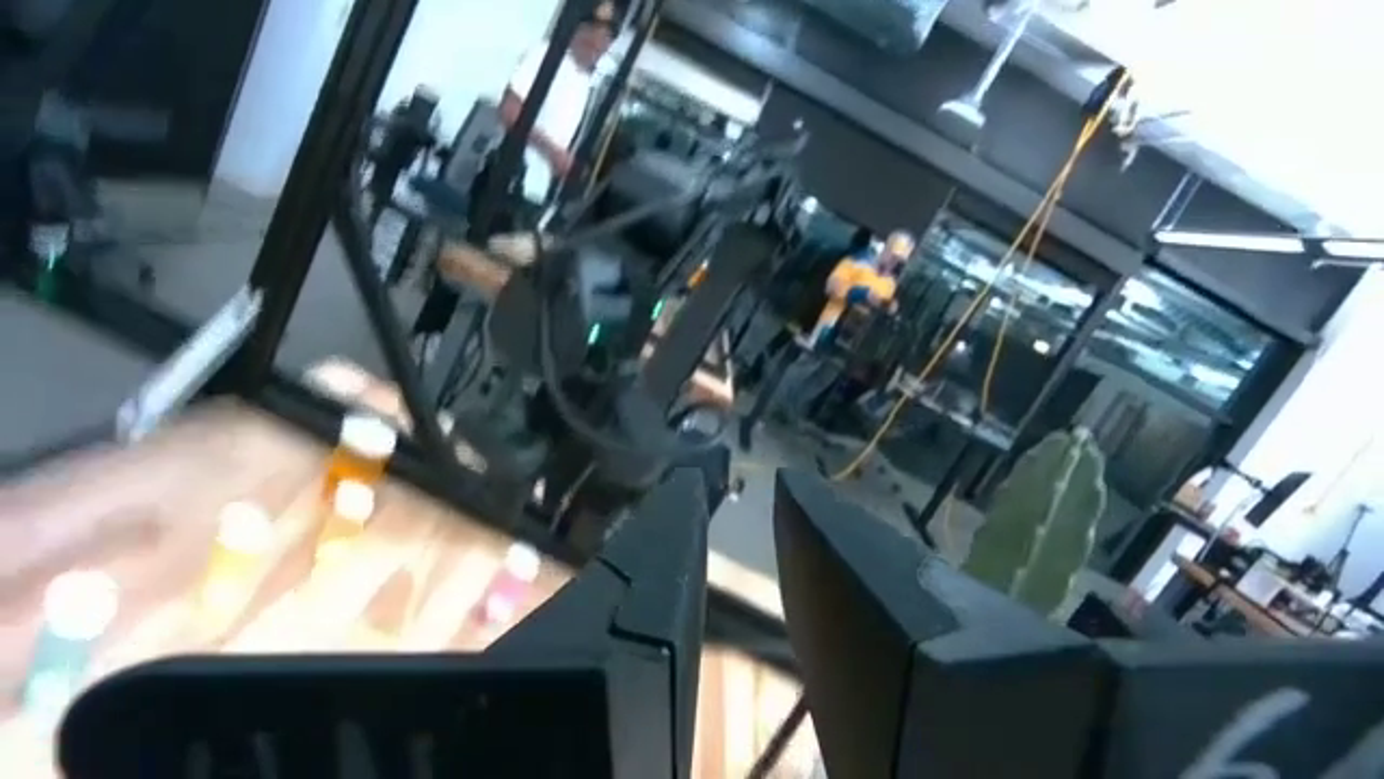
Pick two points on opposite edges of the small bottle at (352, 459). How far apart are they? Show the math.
True size ≈ 4.4 cm
Endpoints: (332, 452), (383, 470)
Size in pixels = √((383 − 332)² + (470 − 452)²) = 54 px
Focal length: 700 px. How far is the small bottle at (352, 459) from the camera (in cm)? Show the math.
Depth = focal length × true size ÷ size in pixels = 700 × 4.4 ÷ 54 = 57.0 cm
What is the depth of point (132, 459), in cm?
52.2
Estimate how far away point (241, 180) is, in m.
3.606
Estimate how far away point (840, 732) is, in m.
0.080
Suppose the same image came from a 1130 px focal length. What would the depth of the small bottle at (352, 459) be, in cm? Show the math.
Depth = focal length × true size ÷ size in pixels = 1130 × 4.4 ÷ 54 = 92.1 cm
